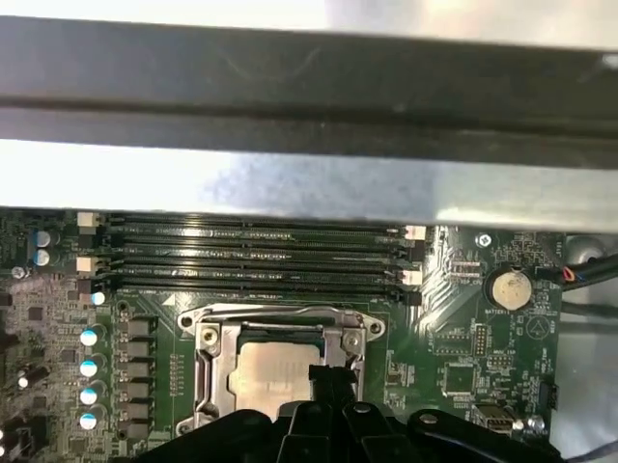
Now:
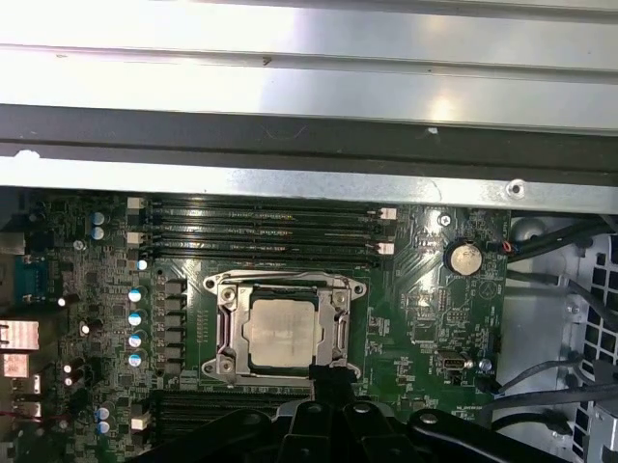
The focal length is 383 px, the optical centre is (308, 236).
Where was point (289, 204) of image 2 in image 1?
[288, 222]
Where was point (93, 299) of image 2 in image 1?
[37, 341]
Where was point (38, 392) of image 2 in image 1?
out of view
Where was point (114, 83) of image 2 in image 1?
hidden
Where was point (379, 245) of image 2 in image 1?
[404, 273]
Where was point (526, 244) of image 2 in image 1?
[583, 269]
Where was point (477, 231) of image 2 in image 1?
[524, 254]
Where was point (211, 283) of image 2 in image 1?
[188, 320]
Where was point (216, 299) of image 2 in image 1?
[194, 341]
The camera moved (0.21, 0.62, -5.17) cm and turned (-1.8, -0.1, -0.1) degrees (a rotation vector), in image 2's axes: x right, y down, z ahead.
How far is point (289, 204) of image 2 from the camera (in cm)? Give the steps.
Same point in image 1: (288, 222)
Lens distortion: small
Without the rotation = (288, 222) rotated by (1.8, 0.1, 0.1) degrees = (289, 210)
Shift in y = 210 - 204 = 6 px, too small to triangulate
Depth ≈ 24.1 cm
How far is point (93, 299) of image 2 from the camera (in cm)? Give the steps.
Same point in image 1: (37, 341)
Lens distortion: small
Without the rotation = (37, 341) rotated by (1.8, 0.1, 0.1) degrees = (40, 328)
Shift in x = 40 - 93 = -53 px
Pixels from centre = 40 - 308 = -268 px
Depth = (focal length * move right - pixels from centre * move ahead) / shift = (383 * 0.21 - (-268) * (-5.17)) / (-53) = (80.43 - 1385.56) / (-53) = -1305.13 / (-53) = 24.6 cm
